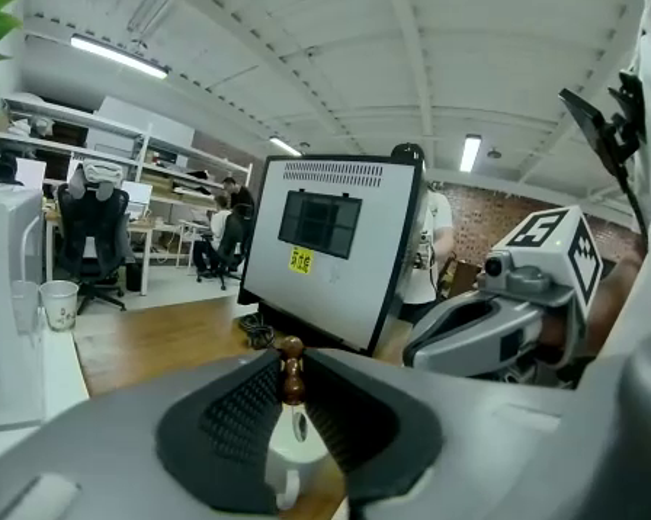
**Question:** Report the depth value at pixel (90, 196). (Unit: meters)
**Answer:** Approximately 0.863 meters

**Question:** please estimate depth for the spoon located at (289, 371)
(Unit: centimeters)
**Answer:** Approximately 10.6 centimeters

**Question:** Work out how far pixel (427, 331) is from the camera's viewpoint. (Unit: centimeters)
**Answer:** Approximately 16.6 centimeters

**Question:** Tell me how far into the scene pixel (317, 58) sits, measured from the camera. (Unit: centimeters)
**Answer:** Approximately 189.1 centimeters

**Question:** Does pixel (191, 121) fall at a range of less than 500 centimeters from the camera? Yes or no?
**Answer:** Yes

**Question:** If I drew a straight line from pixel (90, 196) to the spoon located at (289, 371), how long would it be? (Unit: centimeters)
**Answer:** Approximately 168.0 centimeters

